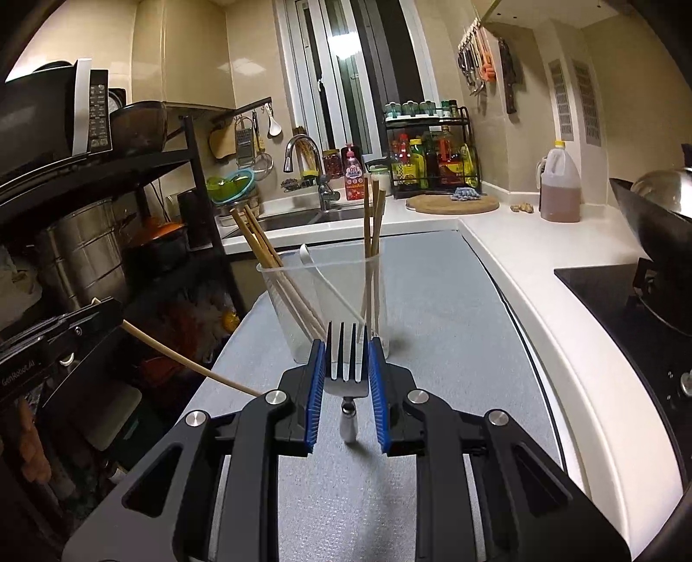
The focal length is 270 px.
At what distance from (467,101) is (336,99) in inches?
26.92

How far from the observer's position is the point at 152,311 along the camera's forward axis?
22.15 inches

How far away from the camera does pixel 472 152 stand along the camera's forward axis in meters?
0.964

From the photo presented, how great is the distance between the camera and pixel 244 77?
1.060m

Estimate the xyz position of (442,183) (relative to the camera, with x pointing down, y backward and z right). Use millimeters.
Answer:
(-443, -1063, 427)

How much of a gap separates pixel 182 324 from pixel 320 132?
118.5 cm

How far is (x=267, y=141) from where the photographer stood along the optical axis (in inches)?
48.52

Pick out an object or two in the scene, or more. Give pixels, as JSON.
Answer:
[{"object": "clear plastic cup", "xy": [320, 303]}, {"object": "steel fork", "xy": [347, 387]}]

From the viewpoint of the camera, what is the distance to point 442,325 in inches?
15.26

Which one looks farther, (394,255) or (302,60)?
(302,60)

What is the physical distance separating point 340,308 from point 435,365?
145 millimetres

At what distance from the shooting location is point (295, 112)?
1.199 meters

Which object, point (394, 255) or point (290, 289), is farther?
point (394, 255)

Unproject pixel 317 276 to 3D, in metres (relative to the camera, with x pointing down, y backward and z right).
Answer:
(-0.008, -0.303, -0.033)

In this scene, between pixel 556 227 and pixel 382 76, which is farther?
pixel 382 76

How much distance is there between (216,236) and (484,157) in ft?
3.602

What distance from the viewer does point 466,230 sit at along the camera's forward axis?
2.083 feet

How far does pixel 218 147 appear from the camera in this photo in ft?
4.097
